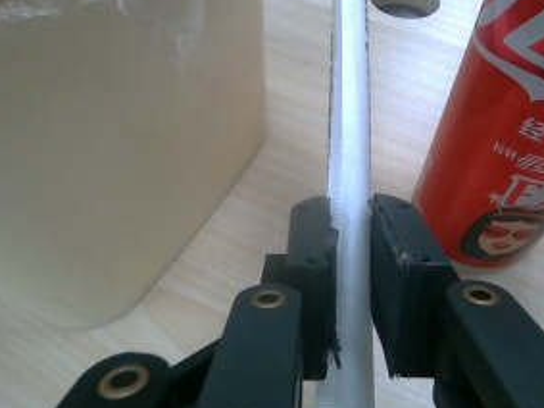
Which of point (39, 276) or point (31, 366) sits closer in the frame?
point (39, 276)

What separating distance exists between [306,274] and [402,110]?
17.9 centimetres

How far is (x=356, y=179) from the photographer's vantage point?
0.347ft

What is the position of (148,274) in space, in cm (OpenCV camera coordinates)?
(-4.8, 2.8, 17.1)

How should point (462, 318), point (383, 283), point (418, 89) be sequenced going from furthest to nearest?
1. point (418, 89)
2. point (383, 283)
3. point (462, 318)

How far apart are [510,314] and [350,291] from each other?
33 mm

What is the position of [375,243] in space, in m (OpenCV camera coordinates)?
(0.023, 0.009, 0.090)

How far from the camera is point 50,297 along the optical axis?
0.142 meters

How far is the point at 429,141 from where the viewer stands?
214 millimetres

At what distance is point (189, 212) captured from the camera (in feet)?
0.580

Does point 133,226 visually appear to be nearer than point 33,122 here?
No

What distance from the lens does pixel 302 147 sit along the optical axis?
0.711 feet

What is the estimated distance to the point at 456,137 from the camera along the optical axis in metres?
0.132

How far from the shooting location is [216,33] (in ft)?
0.453

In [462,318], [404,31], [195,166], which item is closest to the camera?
[462,318]

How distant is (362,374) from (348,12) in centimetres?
13.6

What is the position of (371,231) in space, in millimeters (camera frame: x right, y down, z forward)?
(23, 6, 95)

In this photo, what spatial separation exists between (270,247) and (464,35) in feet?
0.650

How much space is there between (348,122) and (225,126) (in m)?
0.065

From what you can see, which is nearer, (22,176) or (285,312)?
(285,312)

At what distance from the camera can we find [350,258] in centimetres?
9.1

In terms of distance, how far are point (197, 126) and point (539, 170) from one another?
113 millimetres

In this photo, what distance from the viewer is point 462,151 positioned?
0.430ft
